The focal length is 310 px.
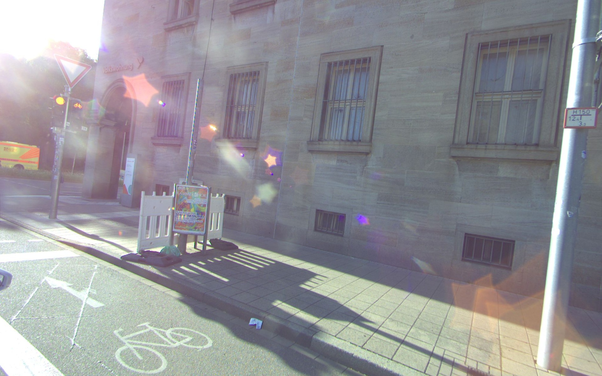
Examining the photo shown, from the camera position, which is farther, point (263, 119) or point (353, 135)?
point (263, 119)

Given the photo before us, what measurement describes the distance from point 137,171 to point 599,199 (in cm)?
1259

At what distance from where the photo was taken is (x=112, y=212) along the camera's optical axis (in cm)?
1027

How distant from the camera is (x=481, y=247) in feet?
19.9

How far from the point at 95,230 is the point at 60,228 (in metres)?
0.78

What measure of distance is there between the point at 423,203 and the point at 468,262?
138cm

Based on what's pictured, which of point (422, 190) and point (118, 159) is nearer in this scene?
point (422, 190)

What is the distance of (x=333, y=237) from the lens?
7479 mm

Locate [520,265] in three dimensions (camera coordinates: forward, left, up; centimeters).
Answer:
(556, -393, -119)

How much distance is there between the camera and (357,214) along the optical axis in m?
7.22

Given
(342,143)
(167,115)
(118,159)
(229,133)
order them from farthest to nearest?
(118,159), (167,115), (229,133), (342,143)

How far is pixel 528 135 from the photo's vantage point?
582 cm

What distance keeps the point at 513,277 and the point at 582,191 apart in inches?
122

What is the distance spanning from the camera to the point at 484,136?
20.4 feet

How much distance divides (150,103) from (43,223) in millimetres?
5634

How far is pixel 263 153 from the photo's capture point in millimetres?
8749

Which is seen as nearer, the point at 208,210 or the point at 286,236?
the point at 208,210

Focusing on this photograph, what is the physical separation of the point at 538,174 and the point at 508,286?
78.9 inches

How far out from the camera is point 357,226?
719 centimetres

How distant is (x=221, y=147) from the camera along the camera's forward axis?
31.2 feet

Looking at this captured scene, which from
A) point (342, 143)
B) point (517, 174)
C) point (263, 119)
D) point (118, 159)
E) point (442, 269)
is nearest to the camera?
point (517, 174)

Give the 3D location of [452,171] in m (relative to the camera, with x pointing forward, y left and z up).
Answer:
(6.21, -3.01, 0.49)

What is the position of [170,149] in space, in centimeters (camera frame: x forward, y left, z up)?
(1090, 466, 159)
